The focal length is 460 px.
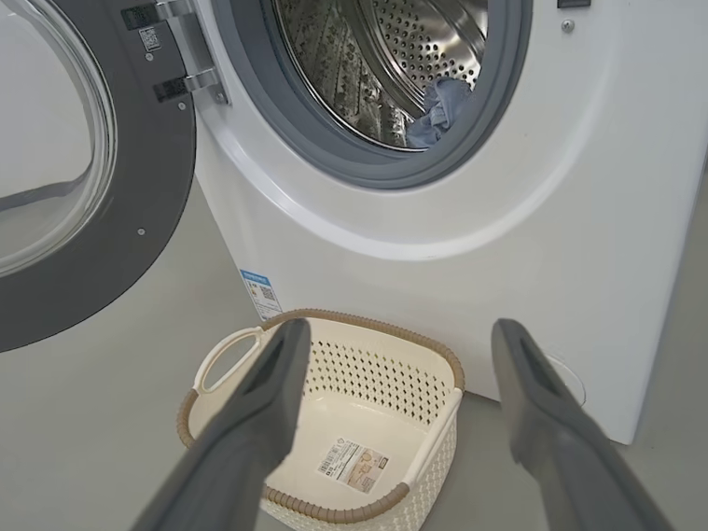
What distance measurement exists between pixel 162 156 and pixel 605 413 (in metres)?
0.522

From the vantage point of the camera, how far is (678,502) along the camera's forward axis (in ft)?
1.361

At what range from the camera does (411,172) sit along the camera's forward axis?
0.438 m

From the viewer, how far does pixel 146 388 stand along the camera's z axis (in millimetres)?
725

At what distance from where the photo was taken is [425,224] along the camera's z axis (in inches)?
18.18

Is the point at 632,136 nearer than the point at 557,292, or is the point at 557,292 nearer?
the point at 632,136

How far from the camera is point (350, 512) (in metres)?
0.347

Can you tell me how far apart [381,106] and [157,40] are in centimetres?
29.7

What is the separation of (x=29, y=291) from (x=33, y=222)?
7.1cm

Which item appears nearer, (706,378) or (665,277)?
(665,277)

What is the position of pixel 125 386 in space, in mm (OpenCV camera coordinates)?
(-354, 189, 742)

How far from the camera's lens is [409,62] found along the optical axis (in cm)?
66.5

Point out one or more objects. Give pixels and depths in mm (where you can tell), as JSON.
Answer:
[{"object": "cream basket", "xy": [423, 445]}, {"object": "washing machine", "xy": [442, 230], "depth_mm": 452}, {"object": "clothes", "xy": [438, 109]}]

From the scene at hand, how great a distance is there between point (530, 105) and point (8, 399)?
0.902 meters

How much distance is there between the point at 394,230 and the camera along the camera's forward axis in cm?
49.0

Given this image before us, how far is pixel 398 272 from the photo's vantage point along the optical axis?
1.632ft

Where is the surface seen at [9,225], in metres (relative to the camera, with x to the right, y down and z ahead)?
(-0.313, -0.036, 0.433)
